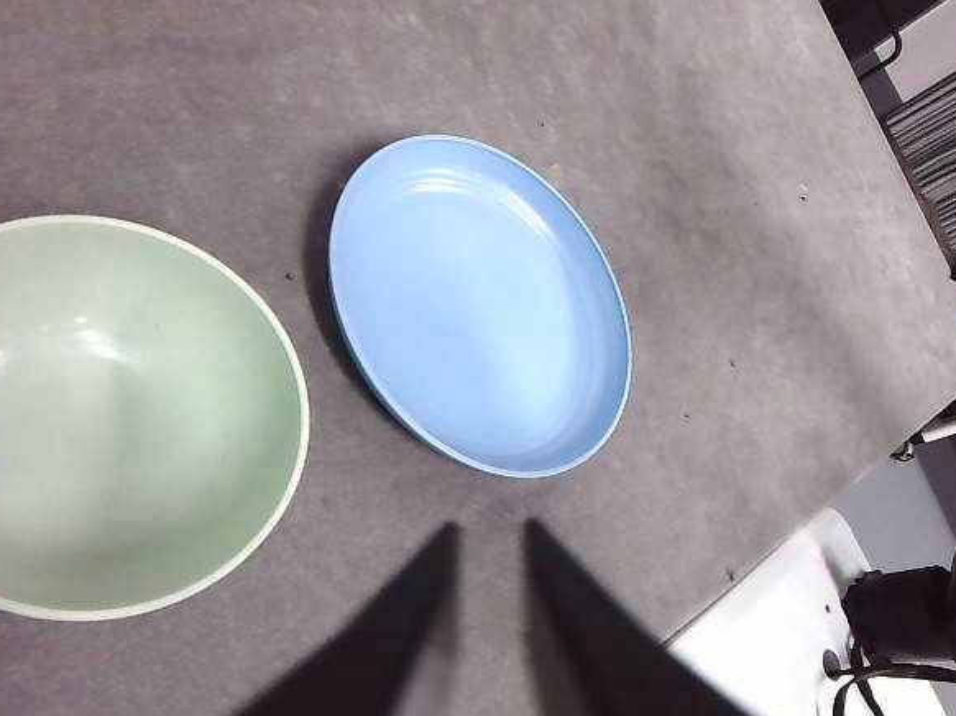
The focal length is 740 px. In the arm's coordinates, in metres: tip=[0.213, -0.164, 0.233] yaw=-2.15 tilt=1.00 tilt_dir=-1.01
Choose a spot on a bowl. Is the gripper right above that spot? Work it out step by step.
Bowl: at (137, 411)
Spot straight below the gripper: (181, 681)
Gap right in the picture ~ -0.039 m
Gap up in the picture ~ 0.095 m
Picture right, in the arm's axes = (cos(yaw), sin(yaw)) = (cos(-2.15), sin(-2.15)) = (-0.547, -0.837)
Picture up, in the arm's axes = (-sin(yaw), cos(yaw)) = (0.837, -0.547)
Move = gap right * picture right + gap up * picture up = -0.039 * (-0.547, -0.837) + 0.095 * (0.837, -0.547) = (0.101, -0.019) m
New position = tip + move = (0.213, -0.164) + (0.101, -0.019) = (0.314, -0.183) m
Length of the move = sqrt(0.101**2 + (-0.019)**2) = 0.103 m
Lined up (within 0.02 m)? 0.103 >= 0.02, so no
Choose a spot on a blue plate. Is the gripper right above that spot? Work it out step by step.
Blue plate: at (478, 304)
Spot straight below the gripper: (181, 681)
Gap right in the picture ~ 0.117 m
Gap up in the picture ~ 0.202 m
Picture right, in the arm's axes = (cos(yaw), sin(yaw)) = (cos(-2.15), sin(-2.15)) = (-0.547, -0.837)
Picture up, in the arm's axes = (-sin(yaw), cos(yaw)) = (0.837, -0.547)
Move = gap right * picture right + gap up * picture up = 0.117 * (-0.547, -0.837) + 0.202 * (0.837, -0.547) = (0.105, -0.208) m
New position = tip + move = (0.213, -0.164) + (0.105, -0.208) = (0.318, -0.372) m
Length of the move = sqrt(0.105**2 + (-0.208)**2) = 0.233 m
Lined up (within 0.02 m)? 0.233 >= 0.02, so no
